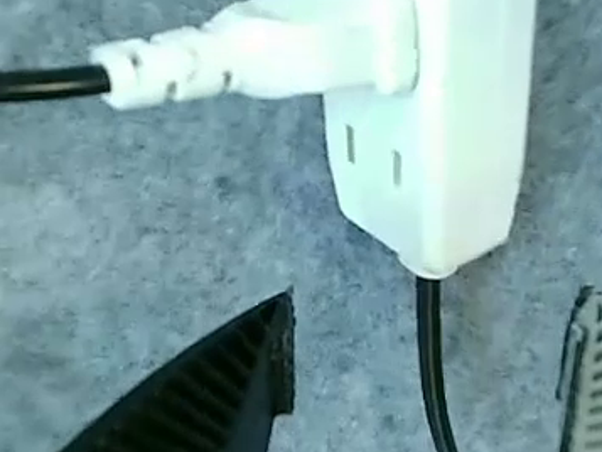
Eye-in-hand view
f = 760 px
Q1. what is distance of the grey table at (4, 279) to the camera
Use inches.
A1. Approx. 5.9 in

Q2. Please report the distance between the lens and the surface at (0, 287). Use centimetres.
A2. Approx. 15.2 cm

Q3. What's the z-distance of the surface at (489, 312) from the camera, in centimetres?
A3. Approx. 16.2 cm

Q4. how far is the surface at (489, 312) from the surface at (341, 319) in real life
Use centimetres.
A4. Approx. 3.2 cm

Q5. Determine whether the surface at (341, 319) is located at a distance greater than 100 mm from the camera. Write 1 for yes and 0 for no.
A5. 1

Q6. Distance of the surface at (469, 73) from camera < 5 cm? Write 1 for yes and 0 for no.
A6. 0

